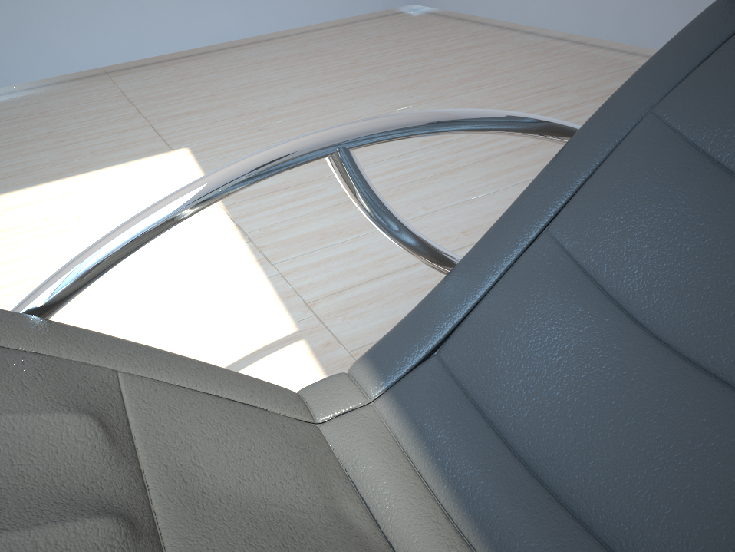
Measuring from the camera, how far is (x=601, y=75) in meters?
3.19

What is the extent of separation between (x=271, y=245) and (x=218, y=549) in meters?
1.54

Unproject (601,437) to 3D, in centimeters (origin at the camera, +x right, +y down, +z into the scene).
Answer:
(23, 16, 68)

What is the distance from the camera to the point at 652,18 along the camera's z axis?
3.29 metres

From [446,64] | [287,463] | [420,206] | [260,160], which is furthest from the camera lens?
[446,64]

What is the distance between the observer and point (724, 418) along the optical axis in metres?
0.63

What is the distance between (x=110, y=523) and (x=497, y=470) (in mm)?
398

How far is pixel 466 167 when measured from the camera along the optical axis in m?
2.40

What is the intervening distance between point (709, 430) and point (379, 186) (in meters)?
1.79

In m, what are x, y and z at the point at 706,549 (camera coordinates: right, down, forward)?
(0.28, 0.23, 0.56)

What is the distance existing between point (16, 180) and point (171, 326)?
1523 millimetres

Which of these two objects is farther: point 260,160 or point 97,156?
point 97,156

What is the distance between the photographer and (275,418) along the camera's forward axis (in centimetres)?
76

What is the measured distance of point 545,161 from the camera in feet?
7.77

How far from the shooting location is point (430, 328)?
0.85 meters

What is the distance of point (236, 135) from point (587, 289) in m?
2.45

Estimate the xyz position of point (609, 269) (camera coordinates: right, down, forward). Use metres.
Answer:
(0.28, -0.01, 0.77)

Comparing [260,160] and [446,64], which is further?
[446,64]

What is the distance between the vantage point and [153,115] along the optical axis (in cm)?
342

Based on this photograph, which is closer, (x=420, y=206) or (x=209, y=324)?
(x=209, y=324)

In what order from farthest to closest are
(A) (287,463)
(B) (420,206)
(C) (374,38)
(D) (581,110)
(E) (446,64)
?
1. (C) (374,38)
2. (E) (446,64)
3. (D) (581,110)
4. (B) (420,206)
5. (A) (287,463)

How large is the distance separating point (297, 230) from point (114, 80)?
2.71 m

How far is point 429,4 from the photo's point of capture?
16.4 feet
